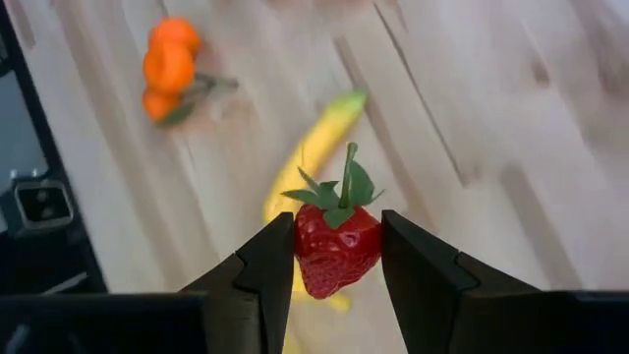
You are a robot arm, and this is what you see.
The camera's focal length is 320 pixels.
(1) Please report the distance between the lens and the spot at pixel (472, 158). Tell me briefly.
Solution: From the lens, the spot at pixel (472, 158) is about 24.7cm away.
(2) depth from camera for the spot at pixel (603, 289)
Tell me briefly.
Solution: The spot at pixel (603, 289) appears at a camera distance of 22.5cm.
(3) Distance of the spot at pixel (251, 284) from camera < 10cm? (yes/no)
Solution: yes
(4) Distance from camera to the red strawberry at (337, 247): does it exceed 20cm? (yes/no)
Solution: no
